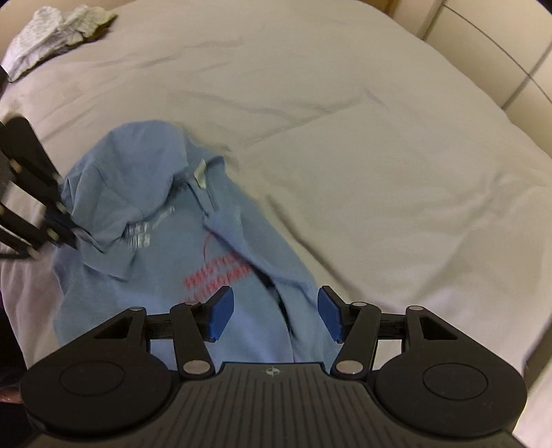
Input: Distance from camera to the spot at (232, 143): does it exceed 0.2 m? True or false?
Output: True.
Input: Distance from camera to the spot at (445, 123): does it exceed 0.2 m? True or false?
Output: True.
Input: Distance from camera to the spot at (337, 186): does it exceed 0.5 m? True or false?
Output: False.
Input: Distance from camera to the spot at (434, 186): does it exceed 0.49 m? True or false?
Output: False.
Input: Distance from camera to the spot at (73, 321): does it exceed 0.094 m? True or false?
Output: True.
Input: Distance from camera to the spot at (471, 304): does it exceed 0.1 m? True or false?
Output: True.
